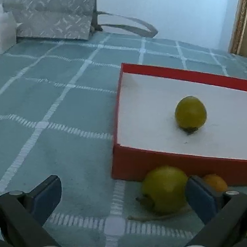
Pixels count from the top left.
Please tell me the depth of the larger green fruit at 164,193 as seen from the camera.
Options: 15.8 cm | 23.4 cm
15.8 cm
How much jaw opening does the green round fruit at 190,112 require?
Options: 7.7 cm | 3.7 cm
3.7 cm
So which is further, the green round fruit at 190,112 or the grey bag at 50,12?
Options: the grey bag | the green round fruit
the grey bag
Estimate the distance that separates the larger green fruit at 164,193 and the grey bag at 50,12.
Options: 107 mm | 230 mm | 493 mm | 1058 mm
493 mm
